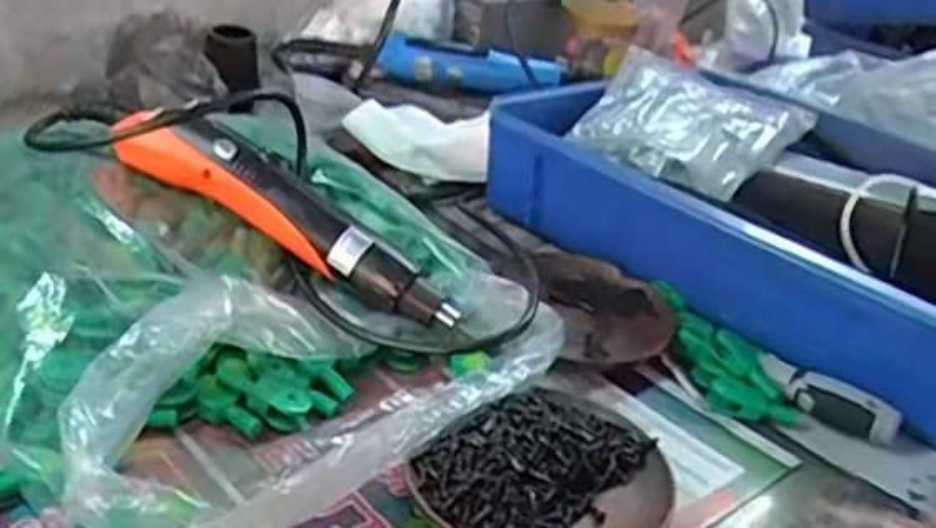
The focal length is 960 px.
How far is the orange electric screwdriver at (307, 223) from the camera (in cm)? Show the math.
Edge pixels: (138, 135), (460, 321)
Physical size parallel to the image plane ≈ 19.8 cm
Apparent size = √((460 - 138)² + (321 - 135)²) = 372 px
Distance = focal length · physical size / apparent size = 960 · 19.8 / 372 = 51.1 cm
